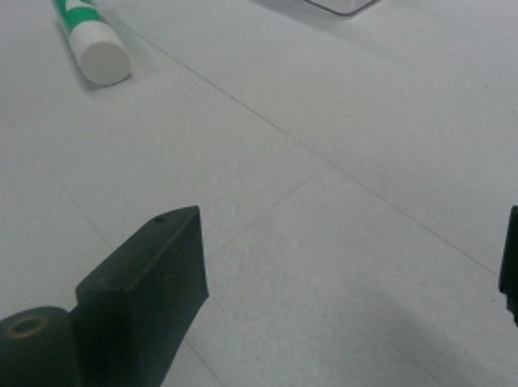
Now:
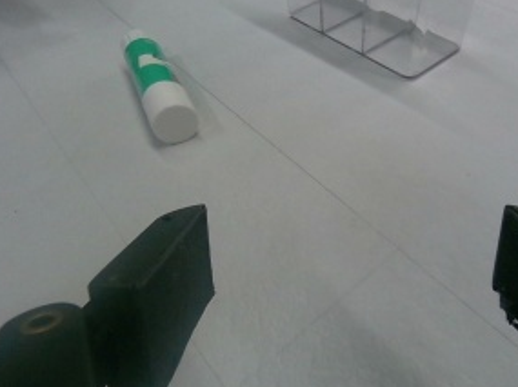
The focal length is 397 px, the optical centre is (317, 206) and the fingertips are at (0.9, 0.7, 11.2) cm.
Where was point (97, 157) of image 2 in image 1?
[26, 102]
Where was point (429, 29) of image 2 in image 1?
out of view
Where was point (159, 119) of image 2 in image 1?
[86, 56]
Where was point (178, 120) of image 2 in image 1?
[108, 59]
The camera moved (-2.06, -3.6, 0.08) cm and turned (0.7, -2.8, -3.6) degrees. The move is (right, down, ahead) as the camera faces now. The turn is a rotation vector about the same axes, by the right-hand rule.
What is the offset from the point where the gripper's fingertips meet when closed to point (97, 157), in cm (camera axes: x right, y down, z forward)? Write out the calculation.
In image 1: (26, 102)
Lens distortion: small
With the camera's turn undone = (26, 102) rotated by (-0.7, 2.8, 3.6) degrees = (62, 94)
Shift in y = 94 − 157 = -63 px
Pixels from centre = 94 − 206 = -112 px
Depth = (focal length × move down − pixels from centre × move ahead) / shift = (397 × (-3.6) − (-112) × 0.08) / (-63) = (-1429.2 − (-8.96)) / (-63) = -1420.24 / (-63) = 22.5 cm
Right of the camera = (x − centre x) × depth / focal length = (97 − 317) × 22.5 / 397 = -12.5 cm
Down from the camera = (y − centre y) × depth / focal length = (157 − 206) × 22.5 / 397 = -2.8 cm
From the fingertips = (right, down, depth) − fingertips = (-12.5, -2.8, 22.5) − (0.9, 0.7, 11.2) = (-13.4, -3.5, 11.3) cm
Is that point where the fingertips would close? no
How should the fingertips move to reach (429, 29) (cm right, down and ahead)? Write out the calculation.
In image 1: out of view, so can't triangulate
Depth by eye ≈ 23.9 cm
Right of the camera = (x − centre x) × depth / focal length = (429 − 317) × 23.9 / 397 = 6.7 cm
Down from the camera = (y − centre y) × depth / focal length = (29 − 206) × 23.9 / 397 = -10.7 cm
From the fingertips = (right, down, depth) − fingertips = (6.7, -10.7, 23.9) − (0.9, 0.7, 11.2) = (5.8, -11.4, 12.7) cm
Is that point where the fingertips would close? no
